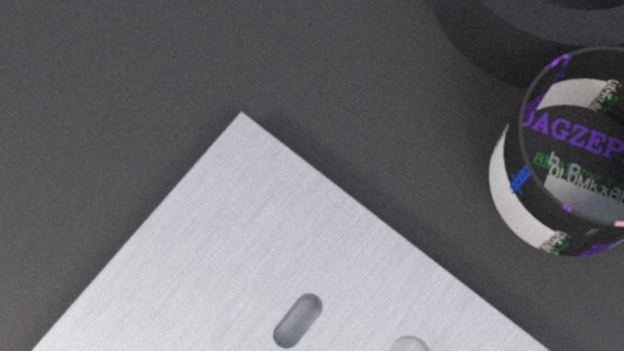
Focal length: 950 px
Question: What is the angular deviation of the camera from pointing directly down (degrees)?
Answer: 16

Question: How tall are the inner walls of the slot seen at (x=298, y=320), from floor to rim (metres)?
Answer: 0.016

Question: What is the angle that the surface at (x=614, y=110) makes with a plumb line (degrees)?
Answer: 1

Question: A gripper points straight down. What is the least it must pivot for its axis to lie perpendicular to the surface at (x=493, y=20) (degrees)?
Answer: 90

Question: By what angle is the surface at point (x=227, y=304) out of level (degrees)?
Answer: 0

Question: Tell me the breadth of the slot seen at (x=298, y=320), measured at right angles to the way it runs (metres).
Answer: 0.010

